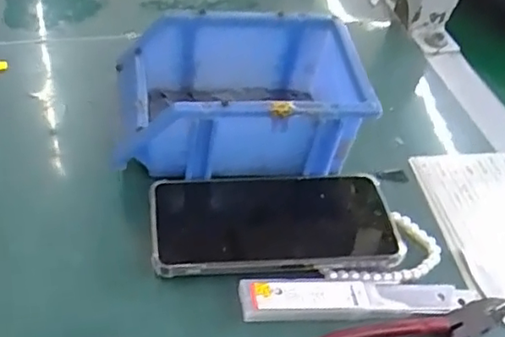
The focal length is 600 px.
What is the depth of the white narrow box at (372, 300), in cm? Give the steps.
Endpoints: (239, 297), (478, 297)
Real span ≈ 15.1 cm
Apparent span = 478 - 239 = 239 px
Depth = focal length * real span / apparent span = 600 * 15.1 / 239 = 37.9 cm
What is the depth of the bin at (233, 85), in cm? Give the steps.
Endpoints: (119, 110), (381, 106)
Real span ≈ 19.8 cm
Apparent span = sqrt((381 - 119)^2 + (110 - 106)^2) = 262 px
Depth = focal length * real span / apparent span = 600 * 19.8 / 262 = 45.3 cm
